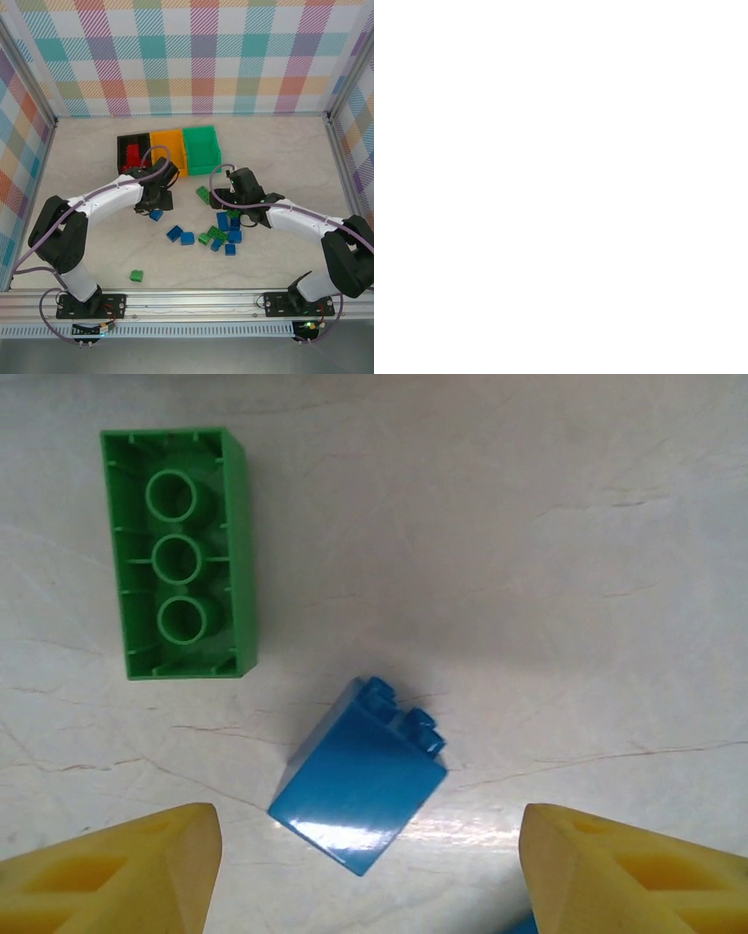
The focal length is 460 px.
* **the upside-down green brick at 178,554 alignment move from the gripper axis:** Left by 5.2 cm; up by 4.2 cm.
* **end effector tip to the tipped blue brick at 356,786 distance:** 2.7 cm.
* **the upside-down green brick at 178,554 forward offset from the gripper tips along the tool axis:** 5.7 cm.
